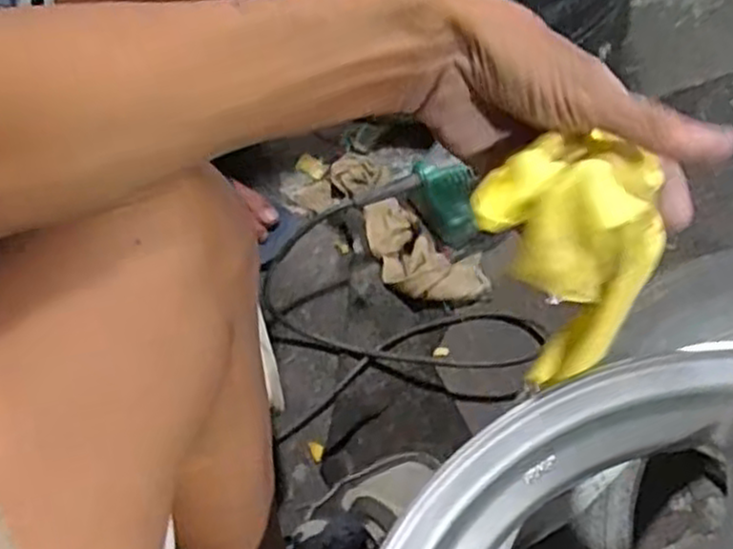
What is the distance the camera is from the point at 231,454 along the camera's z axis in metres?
0.431

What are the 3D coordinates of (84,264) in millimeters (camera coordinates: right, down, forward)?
(-117, -4, 316)

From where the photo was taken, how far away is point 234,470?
17.40 inches

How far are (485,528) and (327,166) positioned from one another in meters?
0.595

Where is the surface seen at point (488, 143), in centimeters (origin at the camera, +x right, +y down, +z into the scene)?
(6.0, -6.5, 37.5)

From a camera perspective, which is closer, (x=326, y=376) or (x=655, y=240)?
(x=655, y=240)

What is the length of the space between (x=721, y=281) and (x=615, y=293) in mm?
324

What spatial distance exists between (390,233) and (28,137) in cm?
59.9

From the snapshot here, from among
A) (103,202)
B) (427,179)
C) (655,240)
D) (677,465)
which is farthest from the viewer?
(427,179)

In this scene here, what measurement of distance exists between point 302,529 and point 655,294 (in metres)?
0.367

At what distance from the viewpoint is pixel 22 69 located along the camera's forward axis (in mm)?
275

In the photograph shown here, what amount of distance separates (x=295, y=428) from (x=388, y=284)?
180 millimetres

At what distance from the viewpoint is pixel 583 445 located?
399 millimetres

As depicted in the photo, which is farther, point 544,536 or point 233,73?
point 544,536

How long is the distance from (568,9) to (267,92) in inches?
26.07

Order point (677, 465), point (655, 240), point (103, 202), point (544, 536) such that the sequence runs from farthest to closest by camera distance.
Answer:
point (677, 465) → point (544, 536) → point (655, 240) → point (103, 202)

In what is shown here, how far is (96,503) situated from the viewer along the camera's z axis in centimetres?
33.7

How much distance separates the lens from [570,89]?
32.4 cm

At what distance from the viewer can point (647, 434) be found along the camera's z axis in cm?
39.5

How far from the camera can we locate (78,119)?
0.281 metres

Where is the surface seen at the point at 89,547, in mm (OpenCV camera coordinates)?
(-124, 123, 341)

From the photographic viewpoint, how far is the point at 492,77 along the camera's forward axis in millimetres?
341

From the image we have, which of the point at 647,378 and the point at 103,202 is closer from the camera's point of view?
the point at 103,202
